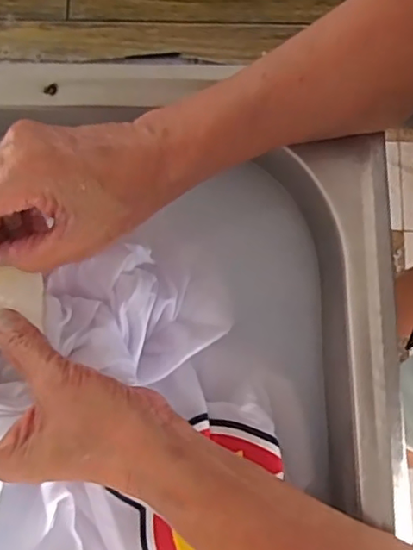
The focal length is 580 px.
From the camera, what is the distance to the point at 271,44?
1.230 feet

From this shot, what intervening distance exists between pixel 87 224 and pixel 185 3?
17.7 centimetres

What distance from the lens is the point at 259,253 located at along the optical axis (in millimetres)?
400

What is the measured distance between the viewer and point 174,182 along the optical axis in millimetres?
307

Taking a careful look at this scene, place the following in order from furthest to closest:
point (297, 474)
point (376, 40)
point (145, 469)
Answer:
point (297, 474) → point (376, 40) → point (145, 469)

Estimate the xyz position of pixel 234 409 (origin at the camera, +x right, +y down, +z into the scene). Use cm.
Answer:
(1.6, 8.3, 36.2)

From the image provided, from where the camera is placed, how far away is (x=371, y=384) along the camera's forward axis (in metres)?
0.34

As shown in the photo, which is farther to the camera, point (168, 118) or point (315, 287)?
point (315, 287)

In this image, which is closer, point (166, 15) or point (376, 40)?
point (376, 40)

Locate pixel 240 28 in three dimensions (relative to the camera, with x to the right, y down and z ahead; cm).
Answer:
(2.2, -16.1, 37.4)

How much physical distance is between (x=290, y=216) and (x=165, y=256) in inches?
3.57

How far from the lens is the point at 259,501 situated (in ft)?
0.96

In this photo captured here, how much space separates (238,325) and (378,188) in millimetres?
124

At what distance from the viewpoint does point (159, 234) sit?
389 millimetres

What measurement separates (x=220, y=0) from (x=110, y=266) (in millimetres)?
191

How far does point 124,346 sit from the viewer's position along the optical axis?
353mm

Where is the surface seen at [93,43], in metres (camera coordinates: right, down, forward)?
(-0.073, -0.150, 0.365)

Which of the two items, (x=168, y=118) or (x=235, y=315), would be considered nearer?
(x=168, y=118)

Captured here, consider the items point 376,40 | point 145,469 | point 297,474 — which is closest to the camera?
point 145,469

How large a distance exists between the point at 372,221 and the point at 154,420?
0.18 m

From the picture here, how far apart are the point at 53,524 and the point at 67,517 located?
0.01 m

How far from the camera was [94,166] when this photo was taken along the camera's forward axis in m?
0.29

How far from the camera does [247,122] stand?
31.2 cm
